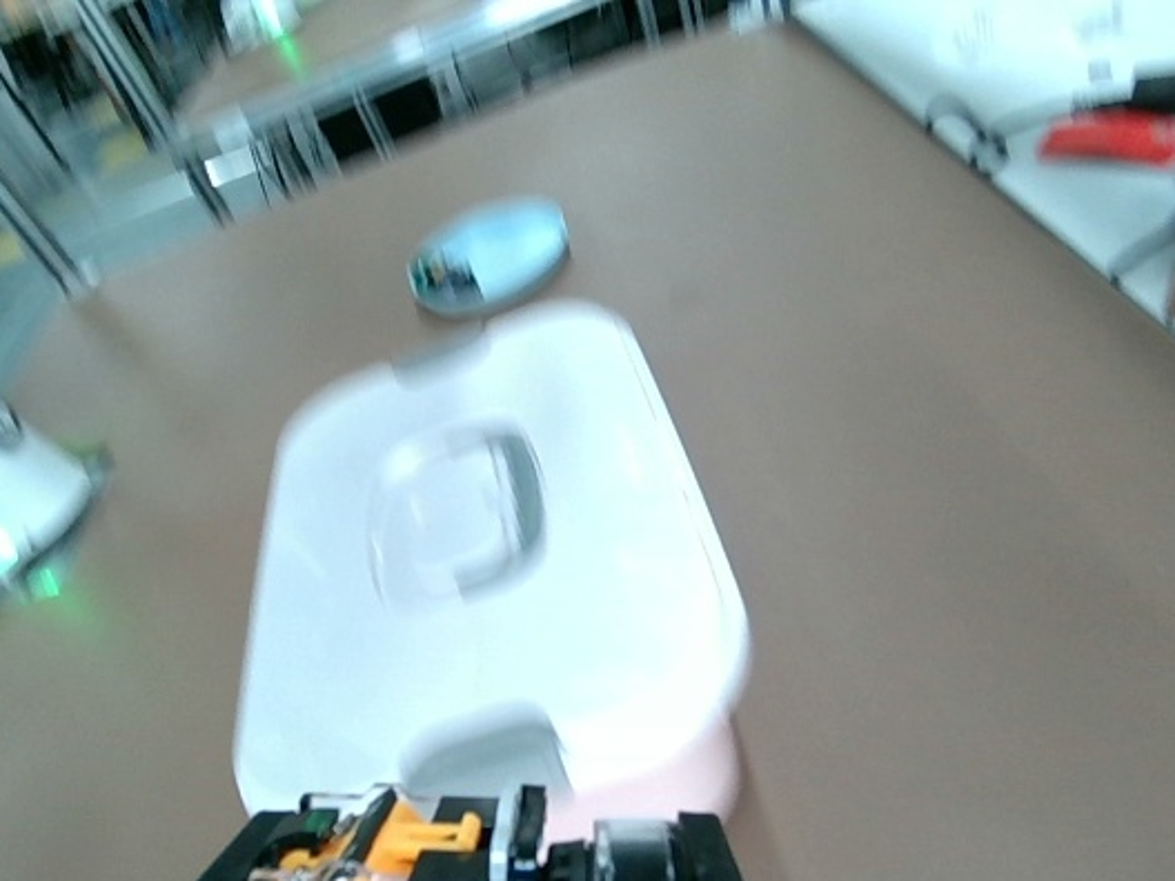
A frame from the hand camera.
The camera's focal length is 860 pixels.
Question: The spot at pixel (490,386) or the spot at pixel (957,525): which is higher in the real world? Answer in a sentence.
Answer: The spot at pixel (490,386) is higher.

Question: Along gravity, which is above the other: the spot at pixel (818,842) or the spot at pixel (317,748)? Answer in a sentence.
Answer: The spot at pixel (317,748) is higher.

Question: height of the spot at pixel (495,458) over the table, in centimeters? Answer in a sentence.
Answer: Its height is 15.3 centimeters.

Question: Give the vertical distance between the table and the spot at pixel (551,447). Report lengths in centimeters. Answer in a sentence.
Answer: Its height is 15.3 centimeters.

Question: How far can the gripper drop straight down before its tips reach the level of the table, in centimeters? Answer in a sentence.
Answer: The tips are 29.4 centimeters up.

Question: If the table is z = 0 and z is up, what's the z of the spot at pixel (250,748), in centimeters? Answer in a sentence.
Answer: Its height is 15.7 centimeters.

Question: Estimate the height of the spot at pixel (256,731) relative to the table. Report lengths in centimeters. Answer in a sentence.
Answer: It's 15.7 centimeters up.

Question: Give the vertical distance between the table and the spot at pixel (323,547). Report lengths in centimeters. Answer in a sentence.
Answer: It's 15.5 centimeters up.

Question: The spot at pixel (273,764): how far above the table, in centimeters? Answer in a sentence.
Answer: It's 15.7 centimeters up.

